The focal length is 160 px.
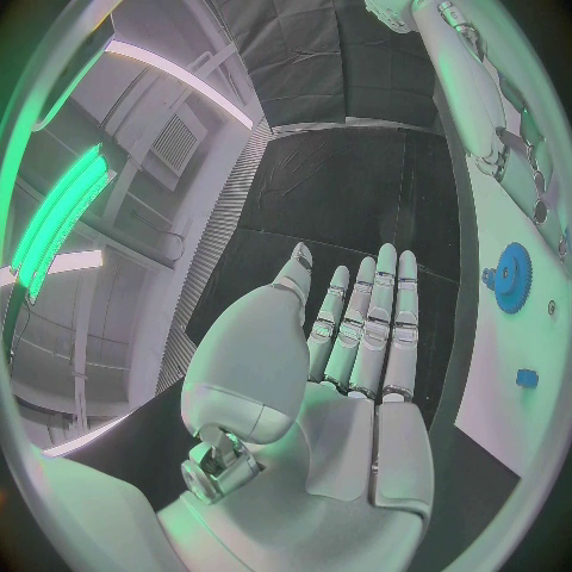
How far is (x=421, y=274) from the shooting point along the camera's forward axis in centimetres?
51.1

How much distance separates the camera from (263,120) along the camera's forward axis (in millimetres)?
1406

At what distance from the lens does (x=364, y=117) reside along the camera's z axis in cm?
83.3

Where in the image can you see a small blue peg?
(524, 379)

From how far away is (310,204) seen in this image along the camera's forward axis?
0.838 m

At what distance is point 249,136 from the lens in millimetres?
1423

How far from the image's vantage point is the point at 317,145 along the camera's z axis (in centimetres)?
93.9

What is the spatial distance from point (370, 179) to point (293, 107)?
773 millimetres

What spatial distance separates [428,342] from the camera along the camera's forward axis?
44.7cm

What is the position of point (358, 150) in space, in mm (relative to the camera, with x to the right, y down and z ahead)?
(425, -670, 793)

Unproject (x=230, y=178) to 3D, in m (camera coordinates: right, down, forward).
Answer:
(-0.539, -0.833, 1.335)

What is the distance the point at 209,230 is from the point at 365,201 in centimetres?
120.3

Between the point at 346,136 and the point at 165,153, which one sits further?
the point at 165,153

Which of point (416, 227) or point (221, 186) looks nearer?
point (416, 227)

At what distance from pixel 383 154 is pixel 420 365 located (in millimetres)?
885

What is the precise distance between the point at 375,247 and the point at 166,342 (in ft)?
5.628

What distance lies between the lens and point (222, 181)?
1406 millimetres

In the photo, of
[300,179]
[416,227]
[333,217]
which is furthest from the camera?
[300,179]
